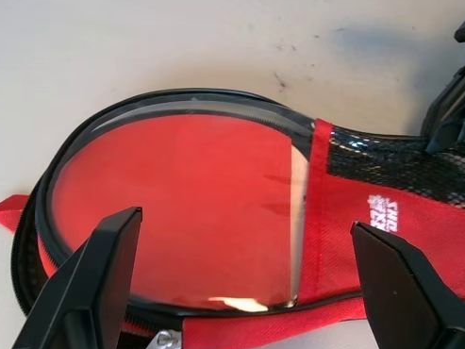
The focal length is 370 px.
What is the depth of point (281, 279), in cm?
18.9
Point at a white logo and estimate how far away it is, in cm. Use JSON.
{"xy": [384, 209], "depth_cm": 20.5}
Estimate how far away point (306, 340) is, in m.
0.19
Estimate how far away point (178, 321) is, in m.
0.17
